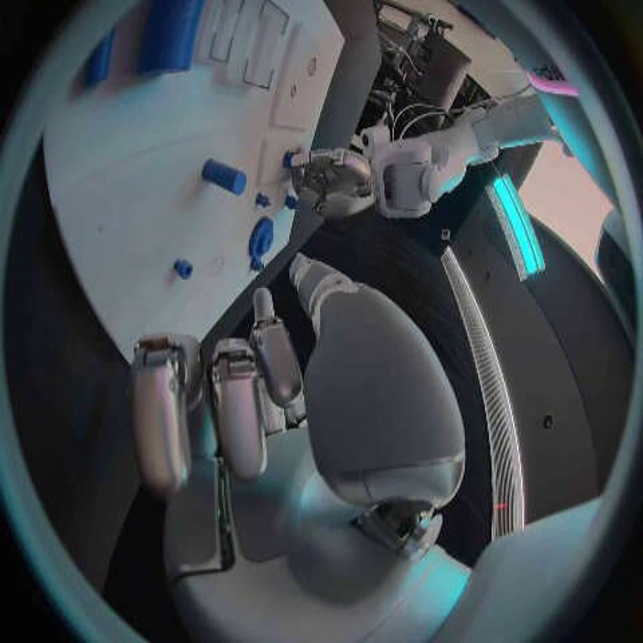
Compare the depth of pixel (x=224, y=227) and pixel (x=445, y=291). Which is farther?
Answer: pixel (x=445, y=291)
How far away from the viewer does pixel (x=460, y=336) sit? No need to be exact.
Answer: about 1.6 m
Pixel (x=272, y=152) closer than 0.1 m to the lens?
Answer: no
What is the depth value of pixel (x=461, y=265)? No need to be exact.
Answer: about 2.1 m
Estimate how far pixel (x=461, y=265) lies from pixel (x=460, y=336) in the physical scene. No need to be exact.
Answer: about 1.1 m
